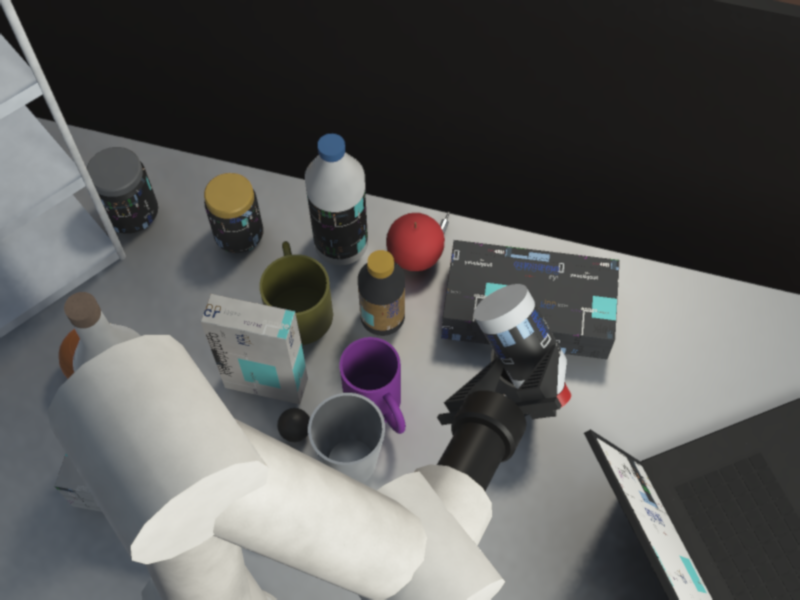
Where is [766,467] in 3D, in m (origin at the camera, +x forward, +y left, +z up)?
(1.223, -0.417, -0.191)

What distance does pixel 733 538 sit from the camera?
1184mm

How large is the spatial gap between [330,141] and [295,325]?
212 millimetres

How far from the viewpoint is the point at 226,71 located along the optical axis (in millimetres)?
1757

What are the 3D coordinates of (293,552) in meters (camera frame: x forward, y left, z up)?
(0.694, 0.069, -0.163)

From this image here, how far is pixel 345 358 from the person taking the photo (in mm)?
1207

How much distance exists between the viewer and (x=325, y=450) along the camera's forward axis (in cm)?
122.0

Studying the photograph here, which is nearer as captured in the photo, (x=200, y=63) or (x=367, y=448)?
(x=367, y=448)

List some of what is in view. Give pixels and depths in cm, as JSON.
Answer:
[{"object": "bottle", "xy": [337, 203], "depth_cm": 123.9}, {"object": "box", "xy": [256, 348], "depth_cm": 115.7}]

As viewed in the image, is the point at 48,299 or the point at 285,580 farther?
the point at 48,299

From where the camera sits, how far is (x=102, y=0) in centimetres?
168.6

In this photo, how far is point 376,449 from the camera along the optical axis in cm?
113.6

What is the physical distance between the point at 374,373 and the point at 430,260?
0.512 feet

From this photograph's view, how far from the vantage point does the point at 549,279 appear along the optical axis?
1290 millimetres

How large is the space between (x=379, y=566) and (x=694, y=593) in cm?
46.1

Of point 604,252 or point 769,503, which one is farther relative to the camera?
point 604,252

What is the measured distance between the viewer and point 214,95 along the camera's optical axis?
1.83 metres

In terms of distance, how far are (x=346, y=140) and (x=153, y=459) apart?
128.9cm
